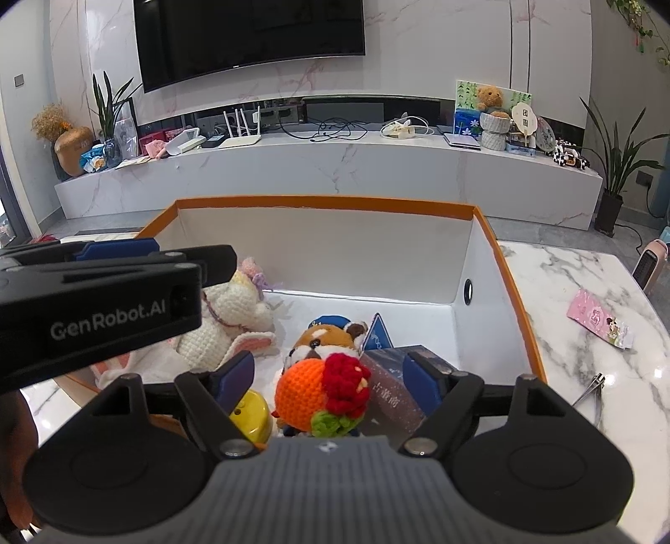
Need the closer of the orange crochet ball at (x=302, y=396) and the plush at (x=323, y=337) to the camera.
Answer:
the orange crochet ball
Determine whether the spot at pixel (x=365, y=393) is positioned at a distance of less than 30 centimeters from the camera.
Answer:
yes
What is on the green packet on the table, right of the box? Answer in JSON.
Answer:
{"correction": "The packet on the table to the right of the box is pink, not green; it has a cartoon figure printed on it."}
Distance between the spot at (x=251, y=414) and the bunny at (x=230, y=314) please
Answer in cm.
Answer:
8.3 centimeters
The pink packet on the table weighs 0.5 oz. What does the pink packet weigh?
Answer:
0.5 oz
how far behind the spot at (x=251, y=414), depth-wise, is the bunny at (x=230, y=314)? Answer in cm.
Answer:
3.9 centimeters
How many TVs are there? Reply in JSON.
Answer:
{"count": 1}
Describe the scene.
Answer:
A black Genrobotai gripper reaches over a white box with orange-brown edges, holding crochet and plush toys. The box sits on a white marble-patterned table. Behind it are a wall-mounted TV, a long marble-look ledge with assorted items, and potted plants.
